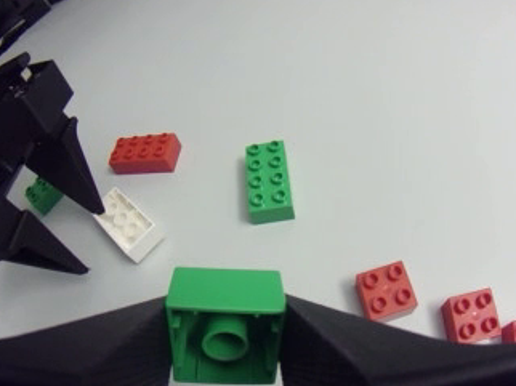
(1) Judging by the image, which way, down or up, should the small green brick at (225, 293) go to reach the long green brick at (271, 180)?
Solution: up
(2) Is the long green brick at (271, 180) narrower than 2 centimeters or not? (yes/no)
Solution: no
(3) When the small green brick at (225, 293) is the comparison point, does the long green brick at (271, 180) sit closer to the camera or farther from it?
Solution: farther
